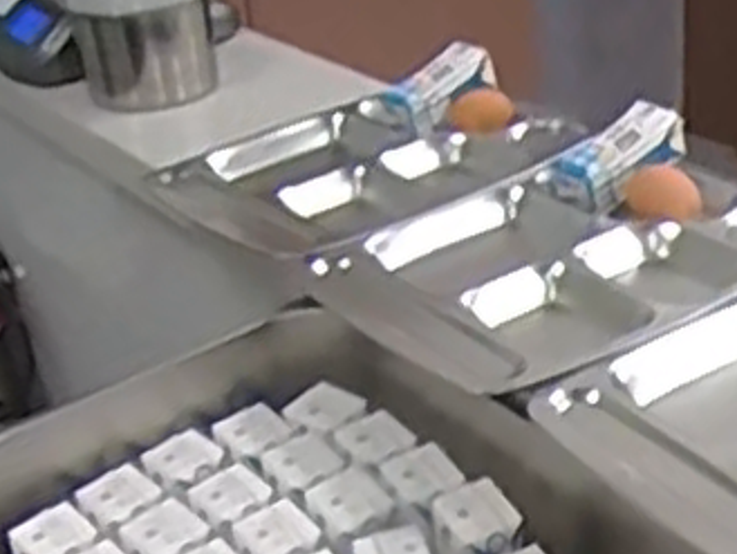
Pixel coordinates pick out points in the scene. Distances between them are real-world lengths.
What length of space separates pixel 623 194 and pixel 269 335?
29.0 centimetres

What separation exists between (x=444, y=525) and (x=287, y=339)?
0.669ft

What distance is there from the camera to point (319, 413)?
0.90 meters

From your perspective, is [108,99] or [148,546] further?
[108,99]

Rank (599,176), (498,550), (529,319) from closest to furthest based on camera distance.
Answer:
(498,550), (529,319), (599,176)

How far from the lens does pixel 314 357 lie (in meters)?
0.94

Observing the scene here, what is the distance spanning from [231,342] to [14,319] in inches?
29.60

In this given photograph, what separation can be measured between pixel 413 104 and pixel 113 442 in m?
0.41

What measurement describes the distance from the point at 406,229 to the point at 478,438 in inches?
6.89

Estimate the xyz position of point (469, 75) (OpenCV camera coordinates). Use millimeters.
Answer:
(87, -174, 1151)

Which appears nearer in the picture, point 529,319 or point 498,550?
point 498,550

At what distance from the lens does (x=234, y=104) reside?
4.170 ft

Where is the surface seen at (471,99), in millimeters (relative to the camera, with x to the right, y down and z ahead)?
(88, -150, 1127)

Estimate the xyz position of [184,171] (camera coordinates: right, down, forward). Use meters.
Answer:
(-0.149, -0.085, 1.093)

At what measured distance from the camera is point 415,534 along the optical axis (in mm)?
787

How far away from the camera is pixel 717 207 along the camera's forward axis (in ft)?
3.17

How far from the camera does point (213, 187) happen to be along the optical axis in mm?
1109

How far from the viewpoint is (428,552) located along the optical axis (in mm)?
768

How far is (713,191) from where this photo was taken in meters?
0.98

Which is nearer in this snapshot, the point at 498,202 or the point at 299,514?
the point at 299,514

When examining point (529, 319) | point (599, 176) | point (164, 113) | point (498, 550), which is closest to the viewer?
point (498, 550)

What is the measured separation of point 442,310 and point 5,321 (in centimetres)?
83.1

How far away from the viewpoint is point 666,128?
3.265 ft
